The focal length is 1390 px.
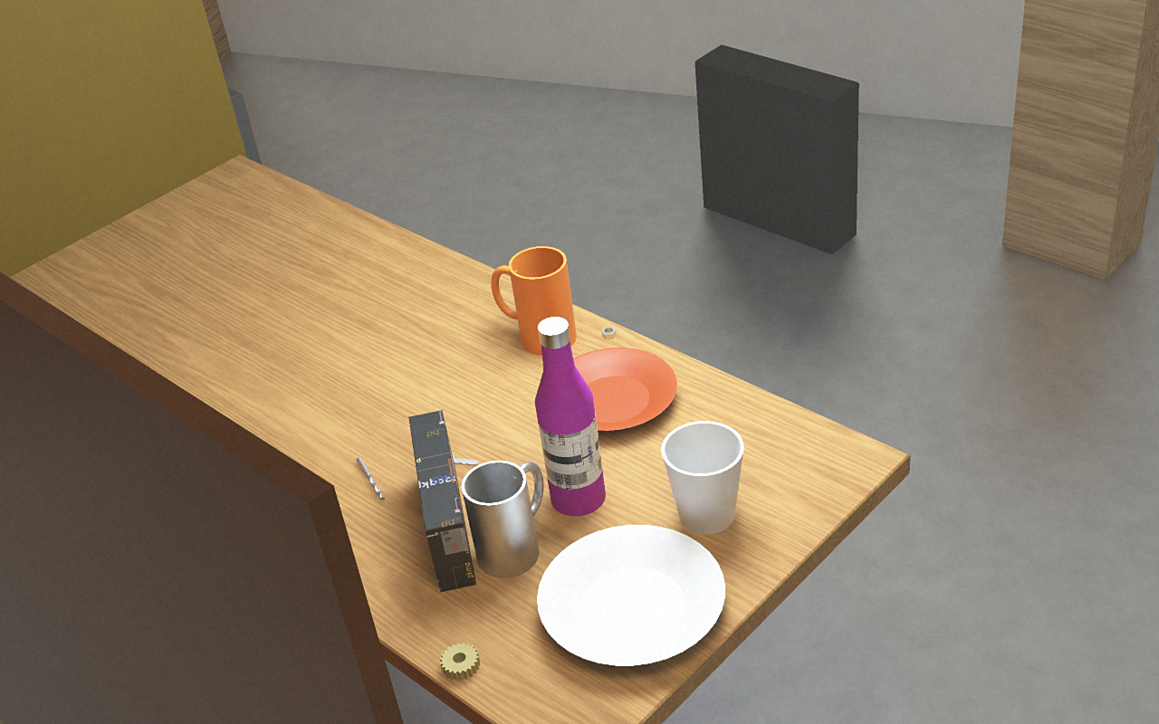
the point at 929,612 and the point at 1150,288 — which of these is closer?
the point at 929,612

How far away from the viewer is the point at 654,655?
129.7 cm

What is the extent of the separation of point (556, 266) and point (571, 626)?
516 mm

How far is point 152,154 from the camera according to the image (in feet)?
6.883

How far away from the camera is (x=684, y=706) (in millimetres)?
2396

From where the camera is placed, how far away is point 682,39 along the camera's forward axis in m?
4.062

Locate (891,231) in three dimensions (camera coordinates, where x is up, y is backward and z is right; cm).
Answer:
(32.8, -348.1, 78.1)

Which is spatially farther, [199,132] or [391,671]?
[391,671]

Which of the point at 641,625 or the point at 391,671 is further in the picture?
the point at 391,671

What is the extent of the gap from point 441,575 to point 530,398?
0.312 m

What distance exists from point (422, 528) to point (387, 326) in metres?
0.388

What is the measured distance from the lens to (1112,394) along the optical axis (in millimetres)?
2912

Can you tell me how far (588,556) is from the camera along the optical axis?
4.634 ft

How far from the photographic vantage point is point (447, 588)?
1413mm

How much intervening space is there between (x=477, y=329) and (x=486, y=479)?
0.388 m

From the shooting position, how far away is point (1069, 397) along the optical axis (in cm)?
291.7

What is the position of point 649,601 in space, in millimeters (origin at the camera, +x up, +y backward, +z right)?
(-236, -1370, 69)
